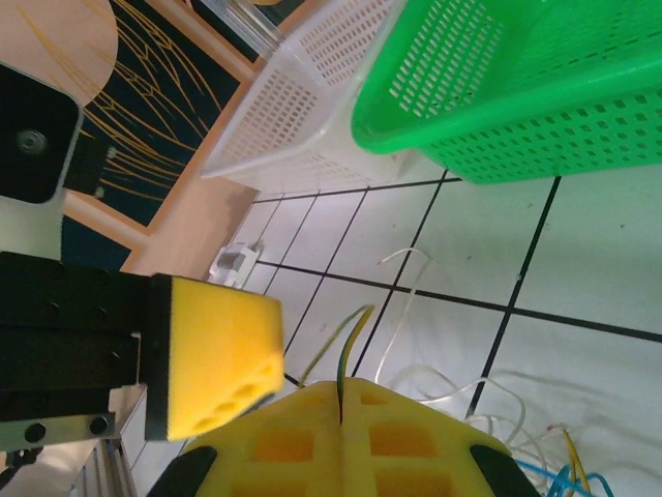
Estimate depth: the surface at (601,204).
a: 27 mm
b: 54 mm
c: 226 mm
d: 111 mm
c
i need the depth for the surface at (322,235)
a: 217 mm
b: 922 mm
c: 447 mm
d: 1902 mm
c
how far away is the surface at (166,200) from the camera in this shot
a: 680 mm
b: 1854 mm
c: 412 mm
d: 1123 mm
a
Is the surface at (323,188) farther from the camera than the surface at (589,459), or is it the other way around?
a: the surface at (323,188)
b: the surface at (589,459)
a
Between the surface at (380,54) and the surface at (215,391), what's closest to the camera?
a: the surface at (215,391)
b: the surface at (380,54)
a
